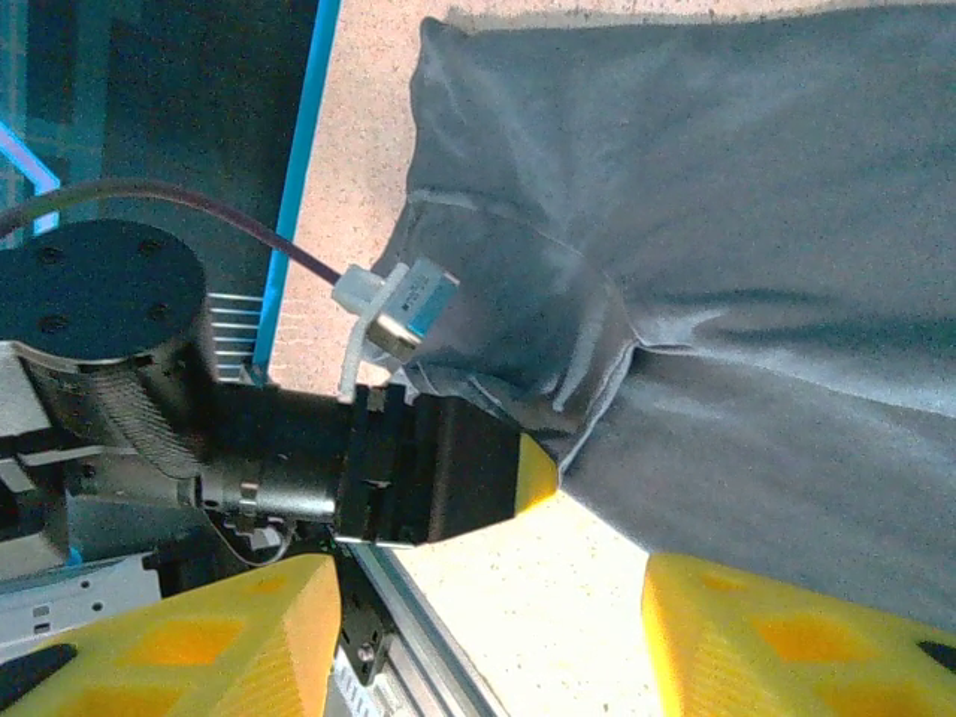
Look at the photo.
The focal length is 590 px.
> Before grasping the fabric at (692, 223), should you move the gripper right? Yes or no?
Yes
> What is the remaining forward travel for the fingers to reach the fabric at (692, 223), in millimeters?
193 mm
